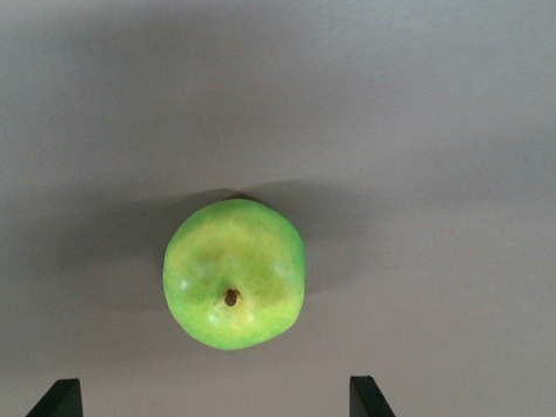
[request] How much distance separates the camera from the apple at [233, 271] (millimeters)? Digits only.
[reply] 225
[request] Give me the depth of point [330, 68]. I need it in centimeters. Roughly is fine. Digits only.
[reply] 25
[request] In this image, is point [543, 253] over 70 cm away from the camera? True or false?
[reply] False.
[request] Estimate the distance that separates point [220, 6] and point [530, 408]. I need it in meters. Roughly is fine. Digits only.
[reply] 0.36
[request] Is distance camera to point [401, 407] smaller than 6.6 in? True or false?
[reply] False.
